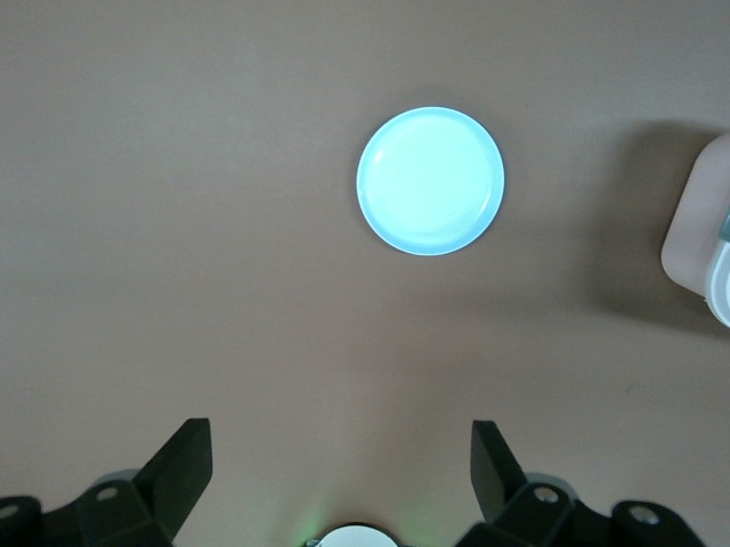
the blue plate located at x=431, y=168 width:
18.6cm
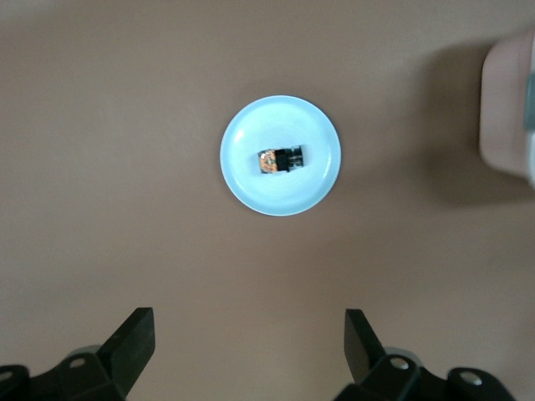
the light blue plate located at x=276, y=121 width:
18.5cm
